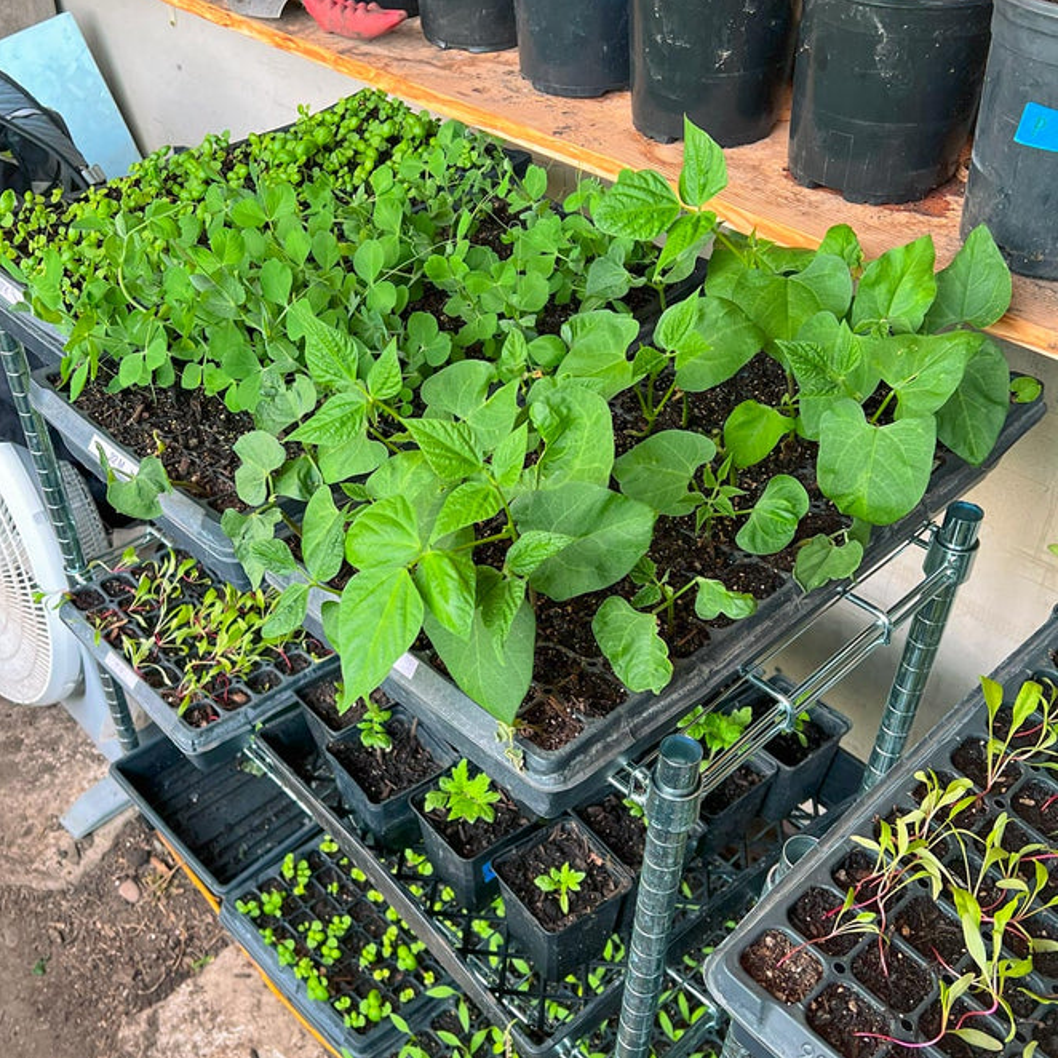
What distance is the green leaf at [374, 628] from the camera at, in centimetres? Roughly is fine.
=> About 86 cm from the camera.
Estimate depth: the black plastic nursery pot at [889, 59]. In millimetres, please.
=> 1024 mm from the camera.
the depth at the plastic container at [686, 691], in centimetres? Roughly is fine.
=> 93 cm, roughly.
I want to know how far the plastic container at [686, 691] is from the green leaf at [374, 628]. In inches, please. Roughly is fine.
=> Close to 8 in.
